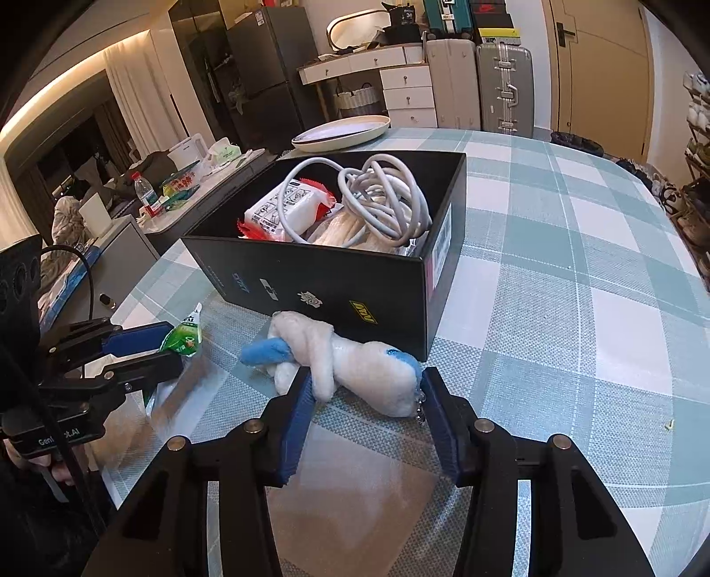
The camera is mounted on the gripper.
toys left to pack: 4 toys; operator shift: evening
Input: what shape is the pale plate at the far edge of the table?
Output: round and shallow
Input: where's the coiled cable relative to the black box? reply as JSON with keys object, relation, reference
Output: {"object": "coiled cable", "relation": "in", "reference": "black box"}
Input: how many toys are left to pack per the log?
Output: 4 toys
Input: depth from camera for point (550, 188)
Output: 9.6in
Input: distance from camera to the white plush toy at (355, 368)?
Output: 4.4in
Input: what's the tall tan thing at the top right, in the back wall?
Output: It's a closed door with a dark handle.
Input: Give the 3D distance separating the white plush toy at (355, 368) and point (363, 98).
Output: 82.6in
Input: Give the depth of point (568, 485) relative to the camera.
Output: 1.8in
